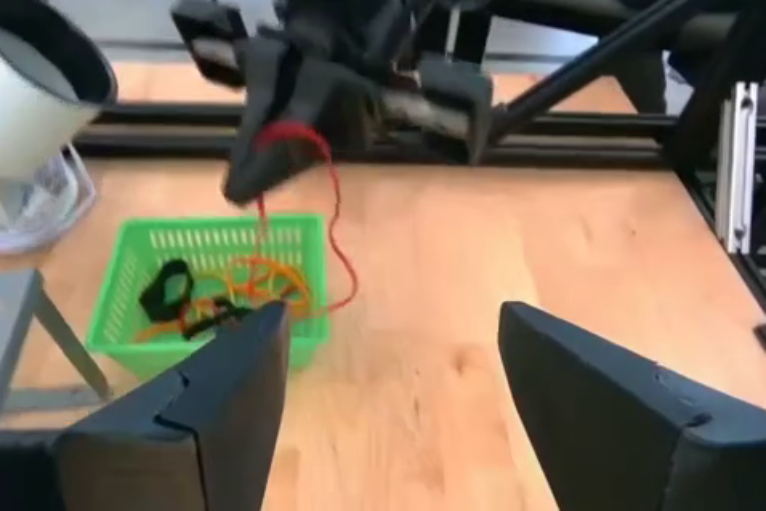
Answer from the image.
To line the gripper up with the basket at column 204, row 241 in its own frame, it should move 124 millimeters to the left and 93 millimeters down.
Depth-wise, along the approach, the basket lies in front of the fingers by 281 millimeters.
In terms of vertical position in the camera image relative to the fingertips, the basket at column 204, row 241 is further up.
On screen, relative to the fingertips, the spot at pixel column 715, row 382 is lower.
